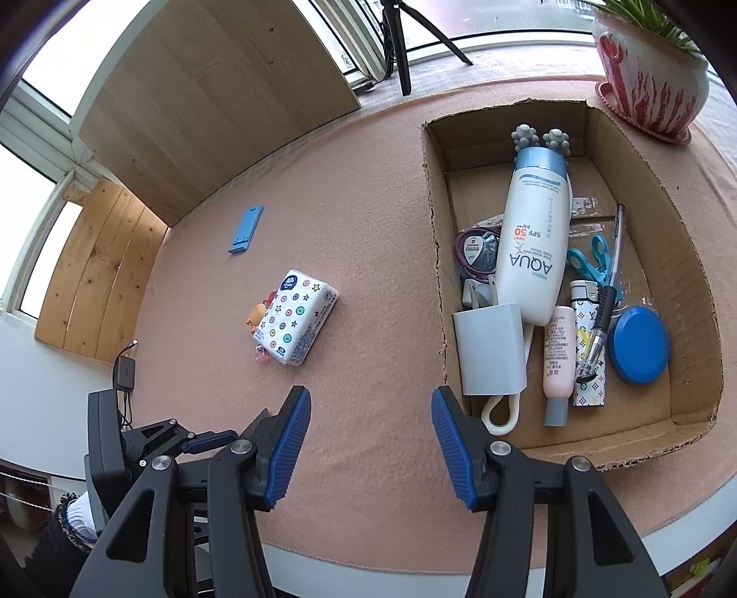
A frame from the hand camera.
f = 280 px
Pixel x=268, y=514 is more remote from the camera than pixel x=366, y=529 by 37 mm.
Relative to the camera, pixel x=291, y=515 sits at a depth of 202 mm.
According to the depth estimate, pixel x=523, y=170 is 165 mm from the camera.
